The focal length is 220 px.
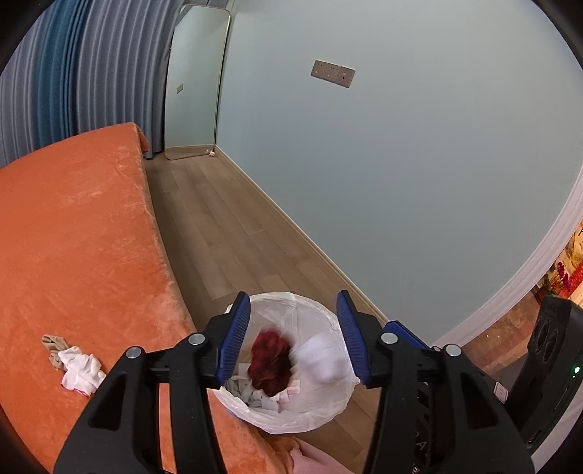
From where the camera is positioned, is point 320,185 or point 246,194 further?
point 246,194

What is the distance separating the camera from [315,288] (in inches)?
43.37

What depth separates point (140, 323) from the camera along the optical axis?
1.012 ft

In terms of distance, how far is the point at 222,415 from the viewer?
24.8cm

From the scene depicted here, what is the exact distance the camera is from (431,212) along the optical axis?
2.337ft

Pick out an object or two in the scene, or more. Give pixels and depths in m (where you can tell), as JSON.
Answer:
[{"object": "wood floor", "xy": [226, 226], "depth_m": 1.265}, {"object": "orange bed", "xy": [73, 237]}, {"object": "trash bin", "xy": [328, 416], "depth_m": 0.252}, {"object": "small white cloth", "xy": [80, 371]}]

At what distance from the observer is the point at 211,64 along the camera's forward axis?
1427mm

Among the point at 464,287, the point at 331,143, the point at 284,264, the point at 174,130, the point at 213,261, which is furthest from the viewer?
the point at 174,130

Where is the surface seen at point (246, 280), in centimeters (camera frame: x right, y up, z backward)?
(-21.6, -20.3, -103.1)

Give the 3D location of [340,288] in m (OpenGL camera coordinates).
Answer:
(0.251, -0.269, -1.130)

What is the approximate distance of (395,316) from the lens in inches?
37.19

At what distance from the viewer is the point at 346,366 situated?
34.1 cm

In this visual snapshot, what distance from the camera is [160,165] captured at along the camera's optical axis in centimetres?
157.3

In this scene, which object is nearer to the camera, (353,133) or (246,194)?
(353,133)

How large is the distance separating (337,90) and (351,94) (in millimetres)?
86

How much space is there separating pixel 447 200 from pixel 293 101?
912 millimetres

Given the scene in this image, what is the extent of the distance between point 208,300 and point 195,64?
1.842 metres

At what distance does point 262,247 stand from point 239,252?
13.7cm
